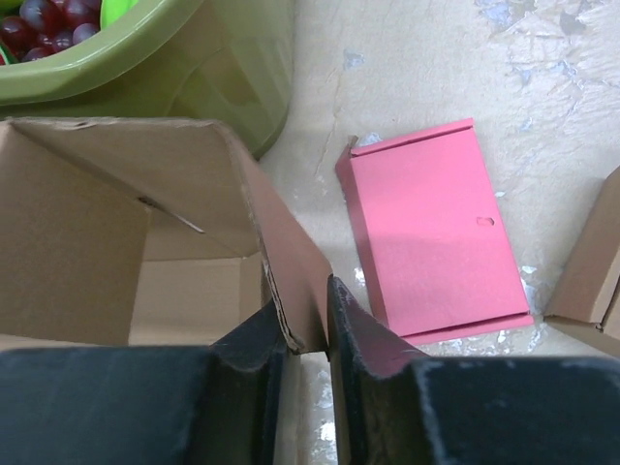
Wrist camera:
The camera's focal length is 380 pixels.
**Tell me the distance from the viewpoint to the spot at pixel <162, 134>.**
Around 0.114 meters

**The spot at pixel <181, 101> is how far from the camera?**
Around 0.174 meters

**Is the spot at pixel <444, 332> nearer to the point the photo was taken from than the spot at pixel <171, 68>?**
No

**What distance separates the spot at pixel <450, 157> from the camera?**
Around 0.238 meters

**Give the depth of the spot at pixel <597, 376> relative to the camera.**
Around 0.032 meters

